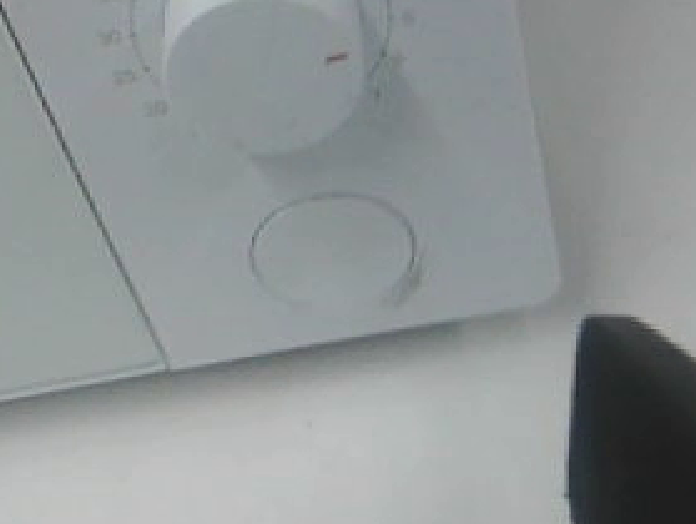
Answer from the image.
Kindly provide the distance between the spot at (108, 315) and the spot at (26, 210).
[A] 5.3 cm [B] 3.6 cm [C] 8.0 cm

B

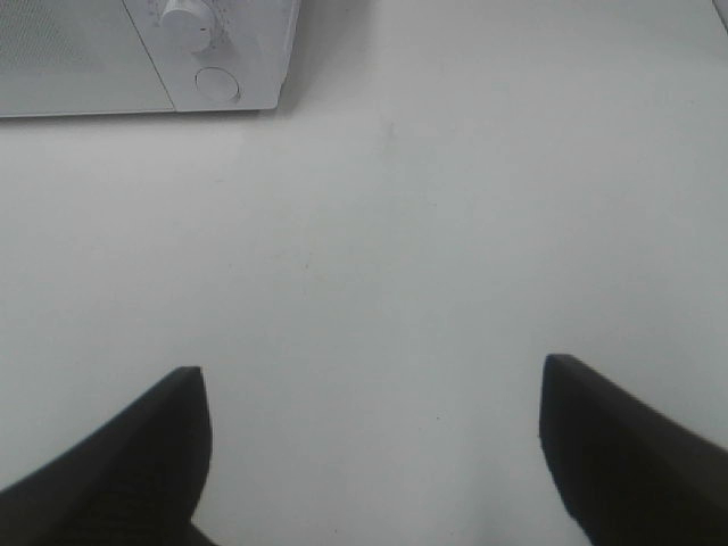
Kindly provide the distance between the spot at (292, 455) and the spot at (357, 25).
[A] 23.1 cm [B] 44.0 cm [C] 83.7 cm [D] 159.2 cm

B

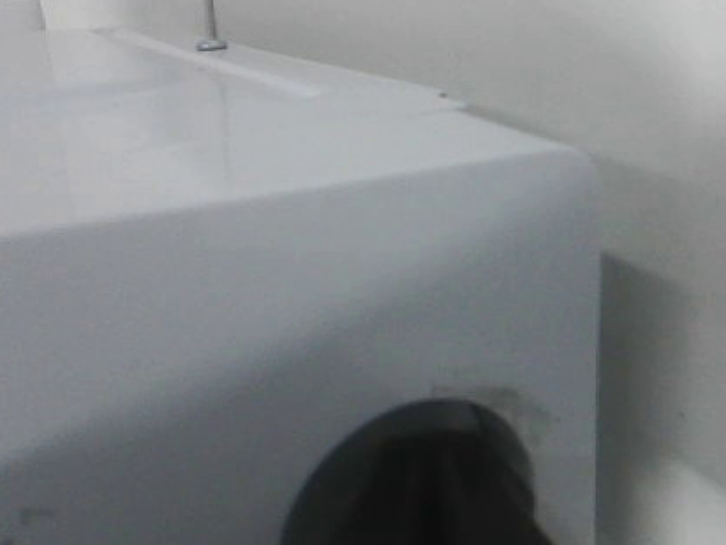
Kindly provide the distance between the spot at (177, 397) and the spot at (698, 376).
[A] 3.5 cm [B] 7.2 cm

B

